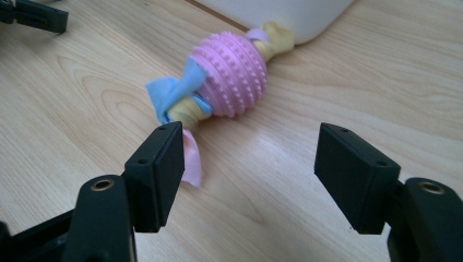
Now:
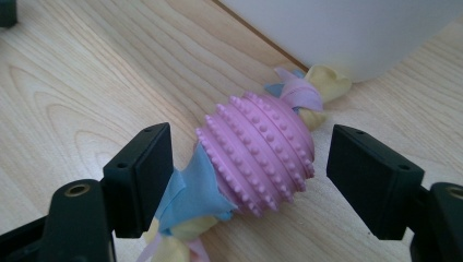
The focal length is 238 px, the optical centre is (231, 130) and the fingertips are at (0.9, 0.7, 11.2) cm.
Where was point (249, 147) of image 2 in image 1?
[227, 58]
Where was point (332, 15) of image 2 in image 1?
out of view
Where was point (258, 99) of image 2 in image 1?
[231, 35]
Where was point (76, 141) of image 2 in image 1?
[103, 97]
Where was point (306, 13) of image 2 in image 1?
out of view
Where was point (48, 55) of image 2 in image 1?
[85, 48]
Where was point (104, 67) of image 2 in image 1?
[125, 52]
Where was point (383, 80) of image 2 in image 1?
[323, 44]
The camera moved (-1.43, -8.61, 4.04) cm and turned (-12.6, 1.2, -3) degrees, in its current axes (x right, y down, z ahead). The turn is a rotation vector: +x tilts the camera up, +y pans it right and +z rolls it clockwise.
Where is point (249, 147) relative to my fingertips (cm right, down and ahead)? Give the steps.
In image 1: (227, 58)
Lens distortion: small
With the camera's turn undone = (227, 58) rotated by (12.6, -1.2, 3) degrees = (227, -5)
Shift in y = -5 - 147 = -152 px
Pixels from centre = -5 - 130 = -135 px
Depth = (focal length × move down - pixels from centre × move ahead) / shift = (238 × (-8.61) - (-135) × 4.04) / (-152) = (-2049.18 - (-545.4)) / (-152) = -1503.78 / (-152) = 9.9 cm
Right of the camera = (x - centre x) × depth / focal length = (249 - 231) × 9.9 / 238 = 0.7 cm
Down from the camera = (y - centre y) × depth / focal length = (147 - 130) × 9.9 / 238 = 0.7 cm
Offset = (right, down, depth) - fingertips = (0.7, 0.7, 9.9) - (0.9, 0.7, 11.2) = (-0.2, 0.0, -1.3) cm
Between the fingers? yes
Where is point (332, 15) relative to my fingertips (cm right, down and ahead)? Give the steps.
In image 1: out of view, so can't triangulate
Estimated depth ≈ 10.2 cm
Right of the camera = (x - centre x) × depth / focal length = (332 - 231) × 10.2 / 238 = 4.3 cm
Down from the camera = (y - centre y) × depth / focal length = (15 - 130) × 10.2 / 238 = -4.9 cm
Offset = (right, down, depth) - fingertips = (4.3, -4.9, 10.2) - (0.9, 0.7, 11.2) = (3.4, -5.6, -1.0) cm
Between the fingers? no
